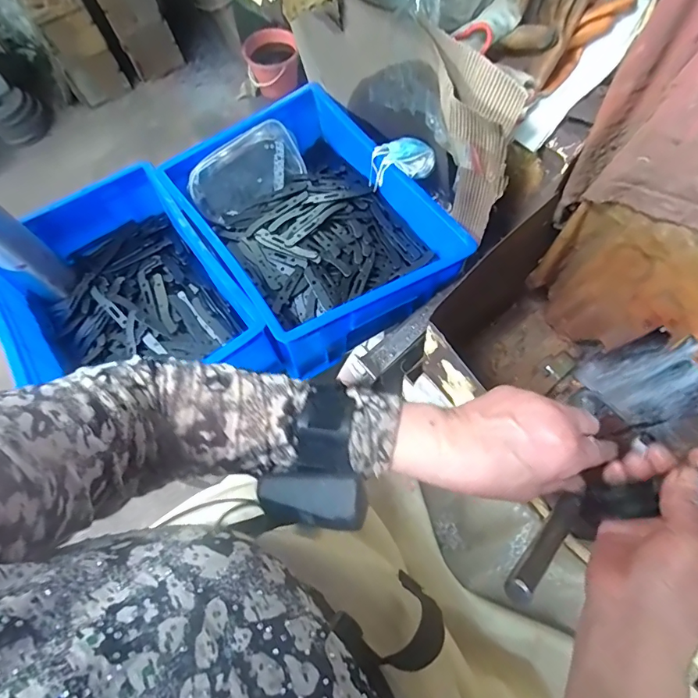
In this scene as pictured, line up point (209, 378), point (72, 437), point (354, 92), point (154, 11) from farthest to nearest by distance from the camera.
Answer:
point (154, 11), point (354, 92), point (209, 378), point (72, 437)

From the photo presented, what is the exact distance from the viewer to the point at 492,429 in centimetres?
29.5

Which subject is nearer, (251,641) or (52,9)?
(251,641)

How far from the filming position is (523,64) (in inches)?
20.15

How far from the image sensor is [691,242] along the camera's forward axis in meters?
0.418

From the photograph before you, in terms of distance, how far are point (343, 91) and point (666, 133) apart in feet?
1.586

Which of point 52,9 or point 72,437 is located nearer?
point 72,437

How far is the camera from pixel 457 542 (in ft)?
1.796

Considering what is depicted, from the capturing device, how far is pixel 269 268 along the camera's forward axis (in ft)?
2.297

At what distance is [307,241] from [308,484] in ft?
1.627

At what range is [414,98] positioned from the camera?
23.95 inches

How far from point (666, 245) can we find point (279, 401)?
40.7cm

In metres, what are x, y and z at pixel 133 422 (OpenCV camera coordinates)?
(-0.127, 0.044, 0.266)

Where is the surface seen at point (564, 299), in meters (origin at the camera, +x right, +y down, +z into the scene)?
(0.291, -0.067, 0.606)

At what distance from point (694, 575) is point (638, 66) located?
44.1 cm

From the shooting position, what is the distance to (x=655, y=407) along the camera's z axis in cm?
52.4

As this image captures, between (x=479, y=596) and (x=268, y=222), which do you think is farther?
(x=268, y=222)

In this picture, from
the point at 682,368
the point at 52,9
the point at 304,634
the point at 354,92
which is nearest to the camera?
the point at 304,634

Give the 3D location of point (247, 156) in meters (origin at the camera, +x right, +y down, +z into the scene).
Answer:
(-0.171, -0.326, 0.760)

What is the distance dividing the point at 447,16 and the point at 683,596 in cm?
62.9

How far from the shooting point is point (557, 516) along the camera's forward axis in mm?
386

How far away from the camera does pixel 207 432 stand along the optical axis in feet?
0.957

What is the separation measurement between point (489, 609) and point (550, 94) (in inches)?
23.64
